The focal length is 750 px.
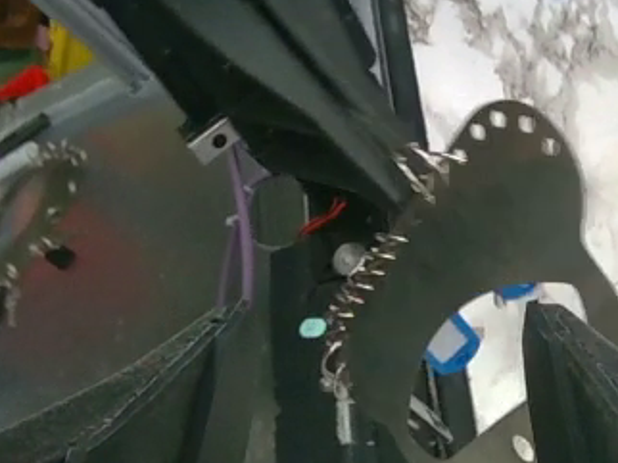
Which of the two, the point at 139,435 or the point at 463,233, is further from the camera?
the point at 463,233

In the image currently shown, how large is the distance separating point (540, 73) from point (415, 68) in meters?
0.120

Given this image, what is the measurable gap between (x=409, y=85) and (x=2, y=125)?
1.965ft

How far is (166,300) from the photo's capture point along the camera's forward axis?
70.6cm

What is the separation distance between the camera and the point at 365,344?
0.240 metres

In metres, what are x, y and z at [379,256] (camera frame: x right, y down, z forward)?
(0.021, 0.007, 0.227)

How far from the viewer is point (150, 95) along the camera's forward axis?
88.2 cm

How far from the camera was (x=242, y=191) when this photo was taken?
709 mm

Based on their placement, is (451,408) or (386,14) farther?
(386,14)

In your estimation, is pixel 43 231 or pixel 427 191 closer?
pixel 427 191

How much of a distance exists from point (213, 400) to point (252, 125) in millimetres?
164

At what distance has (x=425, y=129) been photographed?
2.098ft

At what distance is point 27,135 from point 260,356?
0.505m

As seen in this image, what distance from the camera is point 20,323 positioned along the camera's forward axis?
808 mm

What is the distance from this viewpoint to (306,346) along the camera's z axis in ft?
1.948

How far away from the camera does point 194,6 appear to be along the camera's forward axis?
22.5 cm

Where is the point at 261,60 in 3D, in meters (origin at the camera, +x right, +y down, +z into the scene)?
(-0.013, -0.051, 0.227)
